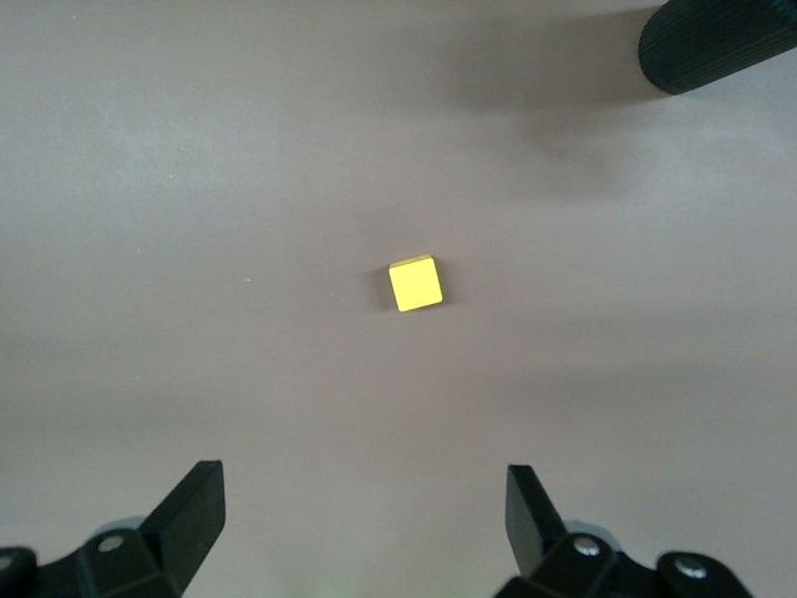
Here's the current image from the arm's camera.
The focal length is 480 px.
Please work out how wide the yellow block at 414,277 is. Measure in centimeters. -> 4.8 cm
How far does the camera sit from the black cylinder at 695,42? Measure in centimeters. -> 42.7 cm
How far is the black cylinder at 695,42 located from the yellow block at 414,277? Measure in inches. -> 13.3 in
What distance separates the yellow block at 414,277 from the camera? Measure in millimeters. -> 523 mm
